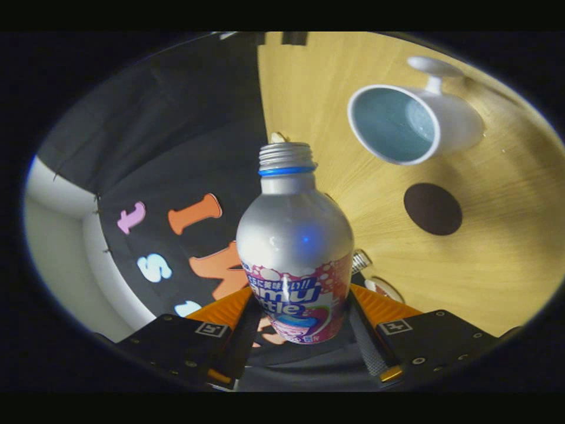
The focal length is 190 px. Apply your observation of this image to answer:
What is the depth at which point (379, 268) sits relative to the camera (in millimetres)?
535

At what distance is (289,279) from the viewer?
8.1 centimetres

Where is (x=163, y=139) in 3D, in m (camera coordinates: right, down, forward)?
(-0.765, -0.595, 0.855)

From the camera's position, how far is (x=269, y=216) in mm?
87

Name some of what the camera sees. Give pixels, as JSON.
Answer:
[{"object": "table", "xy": [509, 253]}]

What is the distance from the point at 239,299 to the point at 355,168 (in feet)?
1.288

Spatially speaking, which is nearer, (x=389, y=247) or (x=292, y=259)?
(x=292, y=259)

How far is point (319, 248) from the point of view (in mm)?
80

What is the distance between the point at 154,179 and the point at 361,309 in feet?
3.967

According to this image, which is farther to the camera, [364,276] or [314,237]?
[364,276]

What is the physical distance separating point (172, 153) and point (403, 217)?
49.84 inches

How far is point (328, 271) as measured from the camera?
8.2cm

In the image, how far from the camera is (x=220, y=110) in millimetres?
829

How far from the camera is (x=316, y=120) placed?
37.7 cm

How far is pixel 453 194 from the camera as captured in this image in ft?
0.551

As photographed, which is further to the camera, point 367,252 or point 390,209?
point 367,252

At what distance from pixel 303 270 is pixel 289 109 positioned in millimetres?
584

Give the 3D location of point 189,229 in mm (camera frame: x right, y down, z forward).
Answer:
(-425, 100, 774)
